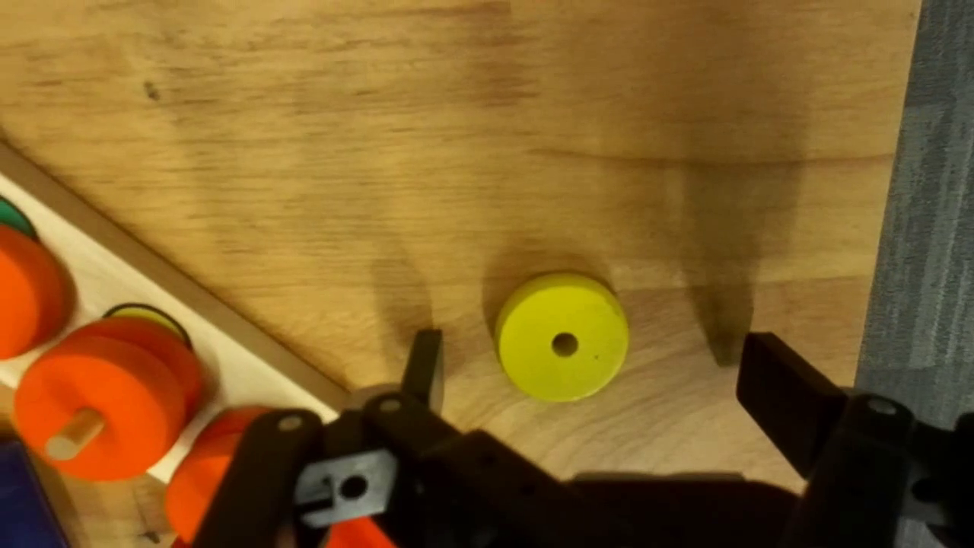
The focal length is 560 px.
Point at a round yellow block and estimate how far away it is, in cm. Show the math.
Pixel: (525, 353)
Endpoints: (497, 349), (628, 325)
Span in the image = √((628 - 497)² + (349 - 325)²) = 133 px
Real span ≈ 3.6 cm
Depth = focal length × real span / span in the image = 560 × 3.6 / 133 = 15.2 cm
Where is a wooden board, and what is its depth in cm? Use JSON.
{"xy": [88, 271], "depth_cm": 14.4}
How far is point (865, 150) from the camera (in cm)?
14.5
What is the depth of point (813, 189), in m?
0.148
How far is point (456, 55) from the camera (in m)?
0.135
